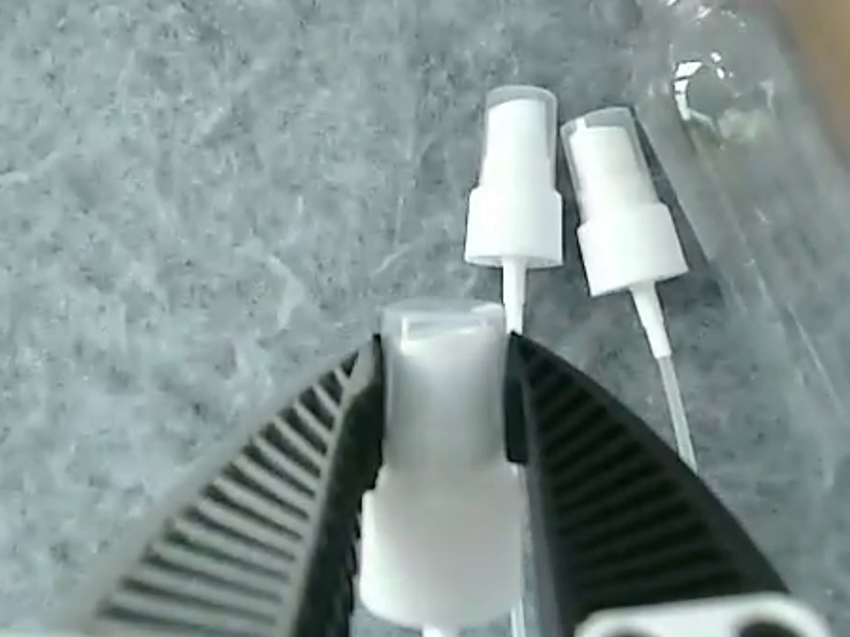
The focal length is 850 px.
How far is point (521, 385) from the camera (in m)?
0.13
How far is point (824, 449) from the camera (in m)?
0.21
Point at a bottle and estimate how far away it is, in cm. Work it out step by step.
Position in the image: (839, 313)
Endpoints: (693, 223), (834, 151)
Size in the image = √((834 − 693)² + (223 − 151)²) = 158 px
Real size ≈ 4.0 cm
Distance from the camera = focal length × real size ÷ size in the image = 850 × 4.0 ÷ 158 = 21.5 cm
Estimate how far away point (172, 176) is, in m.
0.25
